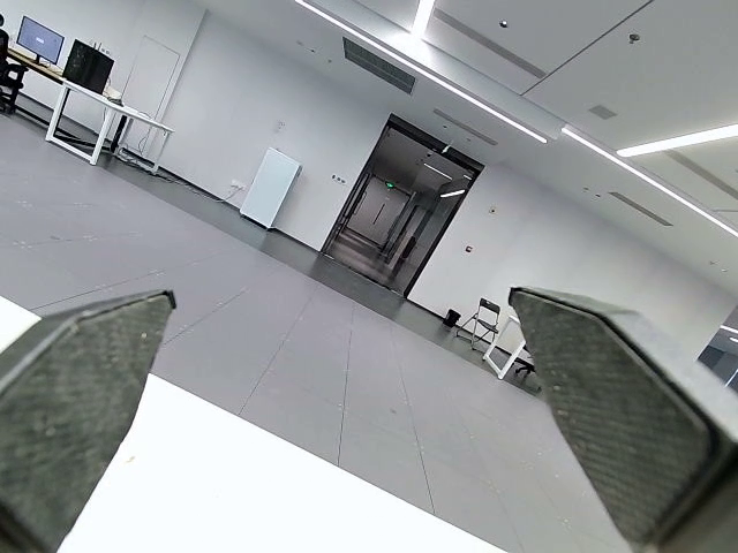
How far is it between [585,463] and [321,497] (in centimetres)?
34.1

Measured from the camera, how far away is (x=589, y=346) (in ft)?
0.217

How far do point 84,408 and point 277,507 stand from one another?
1.038ft

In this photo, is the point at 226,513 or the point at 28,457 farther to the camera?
the point at 226,513

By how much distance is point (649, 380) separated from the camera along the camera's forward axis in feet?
0.179

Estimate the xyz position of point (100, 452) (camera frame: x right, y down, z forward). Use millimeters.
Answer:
(-52, 34, 70)

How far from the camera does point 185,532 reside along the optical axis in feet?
0.885

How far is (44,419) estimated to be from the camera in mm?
54

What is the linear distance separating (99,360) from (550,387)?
9.4 cm

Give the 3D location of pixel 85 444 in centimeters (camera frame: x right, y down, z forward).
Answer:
(-5.1, 2.9, 6.4)

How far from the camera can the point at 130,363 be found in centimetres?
7.9

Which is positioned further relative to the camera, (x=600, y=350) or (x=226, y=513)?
(x=226, y=513)

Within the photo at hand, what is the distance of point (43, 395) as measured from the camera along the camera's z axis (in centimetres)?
5.4

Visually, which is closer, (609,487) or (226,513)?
(609,487)

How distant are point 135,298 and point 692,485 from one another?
10.8 cm

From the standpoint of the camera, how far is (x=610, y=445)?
0.205 feet

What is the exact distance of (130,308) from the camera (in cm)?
7.8

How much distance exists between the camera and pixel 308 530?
313 millimetres

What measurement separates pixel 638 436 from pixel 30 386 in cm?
9.6

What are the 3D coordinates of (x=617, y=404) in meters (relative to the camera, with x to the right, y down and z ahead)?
(0.044, 0.021, 0.060)
